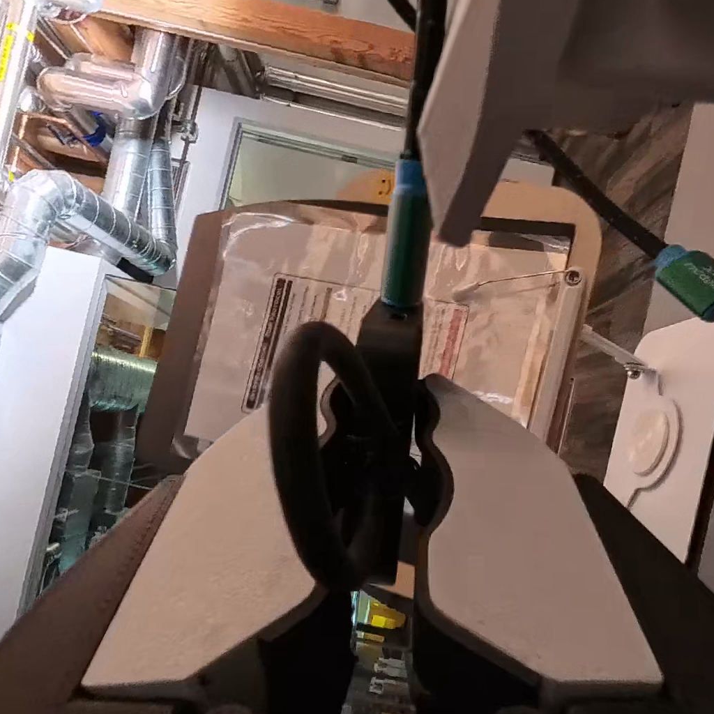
[INFO] measured depth of the loose green plug at (707, 286) (inches): 7.1
[INFO] the switch at (385, 348) range from camera (inches): 4.4
[INFO] depth reading for the spot at (427, 21) (inches): 4.5
[INFO] more distant: the spot at (596, 360) or the spot at (79, 430): spot at (79, 430)
